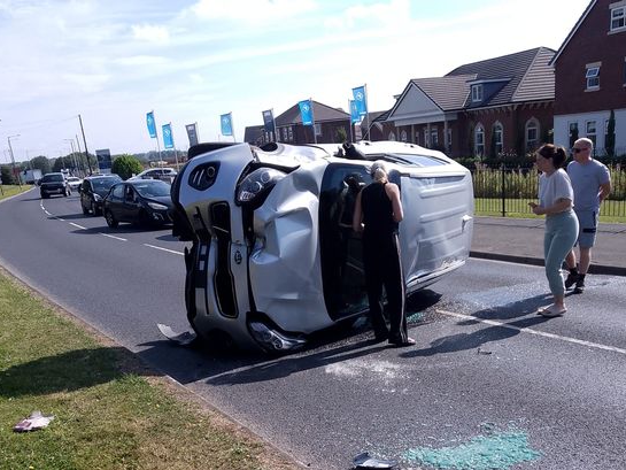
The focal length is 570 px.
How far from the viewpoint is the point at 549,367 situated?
503cm

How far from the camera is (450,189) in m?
6.98

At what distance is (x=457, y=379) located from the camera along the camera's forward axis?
16.0 feet

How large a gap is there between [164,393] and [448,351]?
2.70m

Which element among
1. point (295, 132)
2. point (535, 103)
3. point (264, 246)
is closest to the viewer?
point (264, 246)

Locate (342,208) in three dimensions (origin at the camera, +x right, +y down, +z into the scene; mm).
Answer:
(297, -263, 5678)

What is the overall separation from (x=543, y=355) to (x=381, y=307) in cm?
158

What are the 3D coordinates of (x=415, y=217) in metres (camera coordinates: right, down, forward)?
(1.13, -0.19, 6.30)

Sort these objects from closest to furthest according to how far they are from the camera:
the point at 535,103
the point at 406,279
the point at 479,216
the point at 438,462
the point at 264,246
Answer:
the point at 438,462, the point at 264,246, the point at 406,279, the point at 479,216, the point at 535,103

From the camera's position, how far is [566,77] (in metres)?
36.4

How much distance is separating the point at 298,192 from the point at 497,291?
3.90 metres

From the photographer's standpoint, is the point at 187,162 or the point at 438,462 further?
the point at 187,162

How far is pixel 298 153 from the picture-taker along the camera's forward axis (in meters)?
5.71

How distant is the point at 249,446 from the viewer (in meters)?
3.74

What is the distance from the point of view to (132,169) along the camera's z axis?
52837mm

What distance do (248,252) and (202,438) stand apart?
180cm

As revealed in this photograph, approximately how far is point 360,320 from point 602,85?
3413 centimetres

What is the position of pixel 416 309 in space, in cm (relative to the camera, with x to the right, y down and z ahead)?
(129, 93, 713)

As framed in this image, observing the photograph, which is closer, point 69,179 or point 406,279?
point 406,279

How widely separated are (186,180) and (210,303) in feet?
3.93

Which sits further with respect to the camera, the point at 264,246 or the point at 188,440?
the point at 264,246

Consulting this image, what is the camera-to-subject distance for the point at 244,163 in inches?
206

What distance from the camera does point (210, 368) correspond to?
220 inches
